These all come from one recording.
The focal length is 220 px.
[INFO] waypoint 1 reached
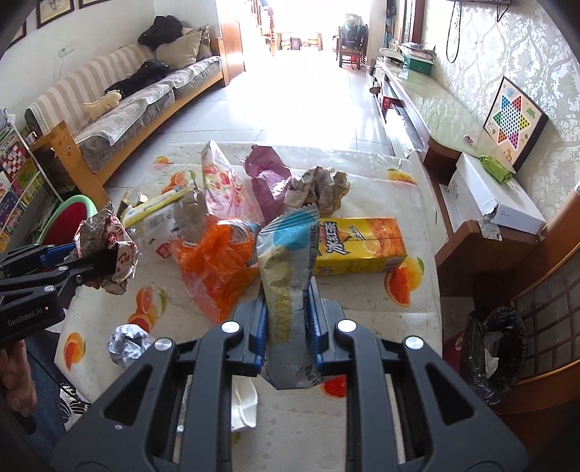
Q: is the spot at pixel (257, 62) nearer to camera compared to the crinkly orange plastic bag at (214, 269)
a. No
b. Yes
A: a.
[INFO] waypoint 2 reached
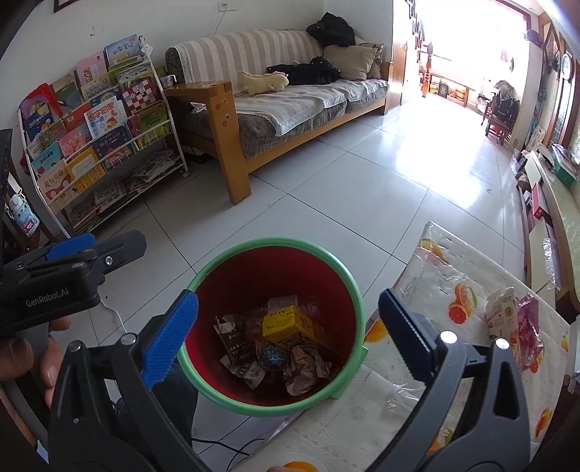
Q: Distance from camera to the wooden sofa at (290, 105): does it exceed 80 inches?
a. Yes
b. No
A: b.
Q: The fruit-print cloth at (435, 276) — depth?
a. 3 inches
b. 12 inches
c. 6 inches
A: b.
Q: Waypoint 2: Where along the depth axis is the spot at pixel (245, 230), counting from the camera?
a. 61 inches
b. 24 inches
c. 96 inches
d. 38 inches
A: d.
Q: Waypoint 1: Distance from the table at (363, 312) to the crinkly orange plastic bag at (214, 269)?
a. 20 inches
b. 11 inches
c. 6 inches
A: c.
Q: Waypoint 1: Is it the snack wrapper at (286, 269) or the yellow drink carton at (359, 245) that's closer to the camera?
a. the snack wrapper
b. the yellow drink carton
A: a.
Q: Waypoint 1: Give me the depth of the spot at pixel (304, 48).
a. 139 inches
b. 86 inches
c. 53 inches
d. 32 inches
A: a.
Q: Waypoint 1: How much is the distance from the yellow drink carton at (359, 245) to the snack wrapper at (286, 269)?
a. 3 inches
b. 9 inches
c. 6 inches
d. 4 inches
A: c.
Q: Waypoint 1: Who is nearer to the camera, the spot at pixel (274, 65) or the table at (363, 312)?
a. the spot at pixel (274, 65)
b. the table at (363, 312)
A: b.
